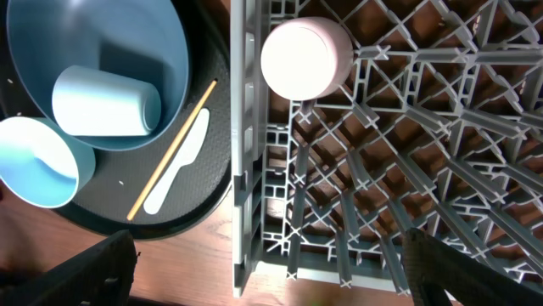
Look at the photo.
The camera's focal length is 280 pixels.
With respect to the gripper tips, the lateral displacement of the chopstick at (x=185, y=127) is 4.1 inches left.
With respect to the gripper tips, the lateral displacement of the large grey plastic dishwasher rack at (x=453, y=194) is 7.9 inches right.
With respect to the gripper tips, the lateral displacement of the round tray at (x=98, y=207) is 9.9 inches left.
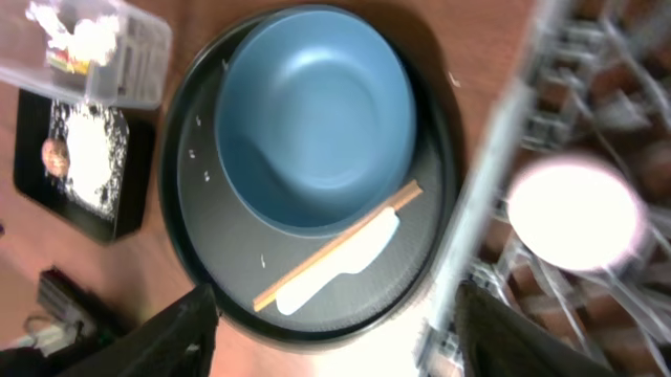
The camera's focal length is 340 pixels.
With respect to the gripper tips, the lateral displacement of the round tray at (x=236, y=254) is 4.6 inches left.
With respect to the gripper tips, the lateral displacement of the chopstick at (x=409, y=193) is 2.8 inches right.
